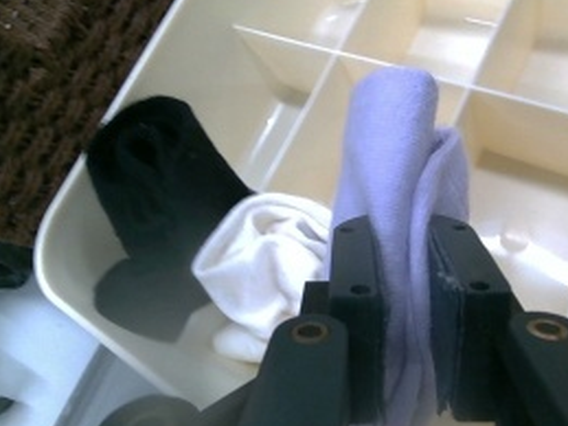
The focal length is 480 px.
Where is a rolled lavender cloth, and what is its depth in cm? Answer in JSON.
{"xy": [398, 163], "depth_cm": 9.3}
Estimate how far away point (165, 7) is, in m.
0.265
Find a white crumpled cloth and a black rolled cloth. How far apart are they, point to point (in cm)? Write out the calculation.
White crumpled cloth: pixel (257, 258), depth ≈ 15.5 cm
Black rolled cloth: pixel (156, 185), depth ≈ 16.7 cm
Gap across the image ≈ 4.5 cm
Depth gap = 16.7 - 15.5 = 1.2 cm
Straight-line distance = sqrt(gap across the image^2 + depth gap^2) = sqrt(4.5^2 + 1.2^2) = 4.7 cm
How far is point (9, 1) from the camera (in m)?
0.203
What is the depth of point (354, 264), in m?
0.081
